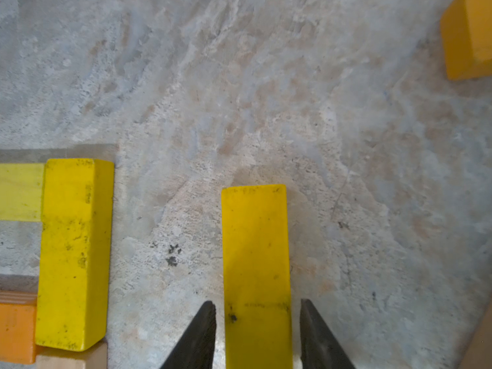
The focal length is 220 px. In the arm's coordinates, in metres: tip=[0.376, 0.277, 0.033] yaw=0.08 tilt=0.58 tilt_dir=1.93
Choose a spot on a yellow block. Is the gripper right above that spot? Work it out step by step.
Yellow block: at (258, 331)
Going straight down, the gripper lands at: (255, 309)
Offset right in the picture ≈ 0.001 m
Offset up in the picture ≈ -0.008 m
Picture right, in the arm's axes = (cos(yaw), sin(yaw)) = (cos(0.08), sin(0.08)) = (0.997, 0.080)
Picture up, in the arm's axes = (-sin(yaw), cos(yaw)) = (-0.080, 0.997)
Move = offset right × picture right + offset up × picture up = 0.001 × (0.997, 0.080) + (-0.008) × (-0.080, 0.997) = (0.002, -0.008) m
Goal = tip + move = (0.376, 0.277) + (0.002, -0.008) = (0.378, 0.269) m
Distance to move = √(0.002² + (-0.008)²) = 0.008 m
Lined up (within 0.02 m)? 0.008 < 0.02, so yes
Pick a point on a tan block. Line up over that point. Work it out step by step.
Tan block: at (90, 356)
Going straight down, the gripper lands at: (255, 309)
Offset right in the picture ≈ -0.087 m
Offset up in the picture ≈ -0.031 m
Picture right, in the arm's axes = (cos(yaw), sin(yaw)) = (cos(0.08), sin(0.08)) = (0.997, 0.080)
Picture up, in the arm's axes = (-sin(yaw), cos(yaw)) = (-0.080, 0.997)
Move = offset right × picture right + offset up × picture up = -0.087 × (0.997, 0.080) + (-0.031) × (-0.080, 0.997) = (-0.084, -0.038) m
Goal = tip + move = (0.376, 0.277) + (-0.084, -0.038) = (0.292, 0.239) m
Distance to move = √((-0.084)² + (-0.038)²) = 0.092 m
Already lined up (within 0.02 m)? 0.092 ≥ 0.02, so no
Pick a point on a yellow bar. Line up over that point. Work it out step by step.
Yellow bar: at (79, 179)
Going straight down, the gripper lands at: (255, 309)
Offset right in the picture ≈ -0.094 m
Offset up in the picture ≈ 0.054 m
Picture right, in the arm's axes = (cos(yaw), sin(yaw)) = (cos(0.08), sin(0.08)) = (0.997, 0.080)
Picture up, in the arm's axes = (-sin(yaw), cos(yaw)) = (-0.080, 0.997)
Move = offset right × picture right + offset up × picture up = -0.094 × (0.997, 0.080) + 0.054 × (-0.080, 0.997) = (-0.098, 0.046) m
Goal = tip + move = (0.376, 0.277) + (-0.098, 0.046) = (0.278, 0.323) m
Distance to move = √((-0.098)² + 0.046²) = 0.108 m
Already lined up (within 0.02 m)? 0.108 ≥ 0.02, so no
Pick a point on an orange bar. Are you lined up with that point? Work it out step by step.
Orange bar: at (2, 342)
Going straight down, the gripper lands at: (255, 309)
Offset right in the picture ≈ -0.140 m
Offset up in the picture ≈ -0.029 m
Picture right, in the arm's axes = (cos(yaw), sin(yaw)) = (cos(0.08), sin(0.08)) = (0.997, 0.080)
Picture up, in the arm's axes = (-sin(yaw), cos(yaw)) = (-0.080, 0.997)
Move = offset right × picture right + offset up × picture up = -0.140 × (0.997, 0.080) + (-0.029) × (-0.080, 0.997) = (-0.137, -0.040) m
Goal = tip + move = (0.376, 0.277) + (-0.137, -0.040) = (0.239, 0.237) m
Distance to move = √((-0.137)² + (-0.040)²) = 0.143 m
Lined up (within 0.02 m)? 0.143 ≥ 0.02, so no
